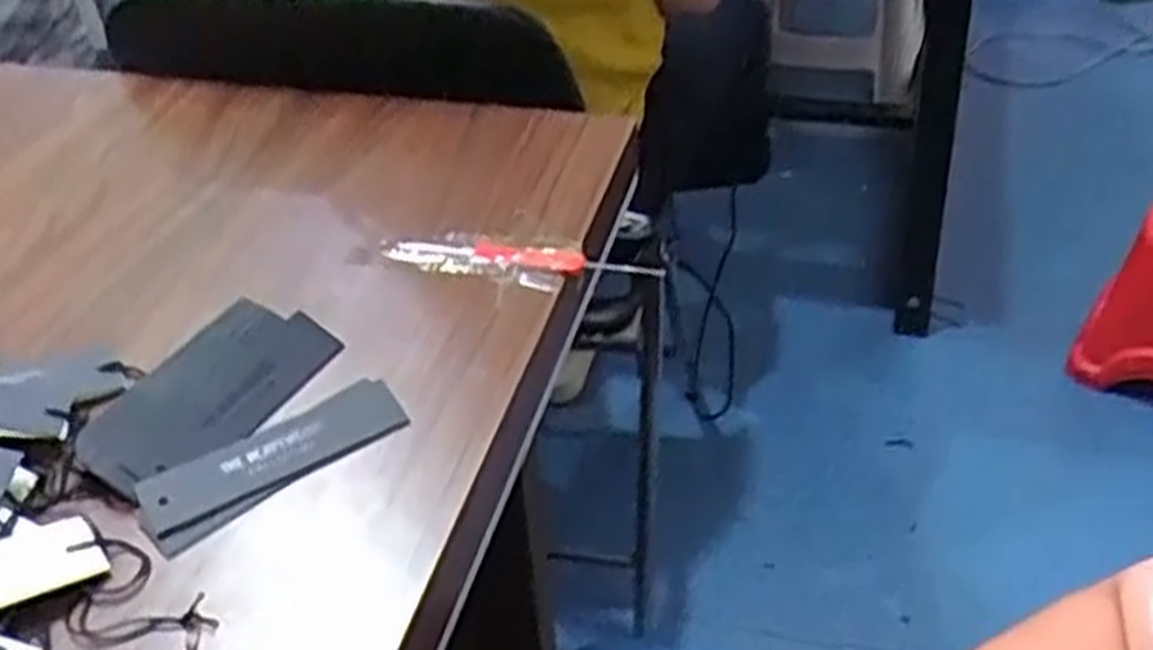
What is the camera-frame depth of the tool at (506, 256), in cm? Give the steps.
Opposite edges: (380, 250), (663, 268)
Physical span parallel to the image plane ≈ 16.5 cm
Apparent span = sqrt((663 - 380)^2 + (268 - 250)^2) = 284 px
Focal length ≈ 1100 px
Depth = focal length * physical span / apparent span = 1100 * 16.5 / 284 = 63.9 cm
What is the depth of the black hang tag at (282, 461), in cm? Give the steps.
Opposite edges: (141, 527), (397, 400)
Physical span parallel to the image plane ≈ 13.6 cm
Apparent span = sqrt((397 - 141)^2 + (527 - 400)^2) = 286 px
Depth = focal length * physical span / apparent span = 1100 * 13.6 / 286 = 52.3 cm
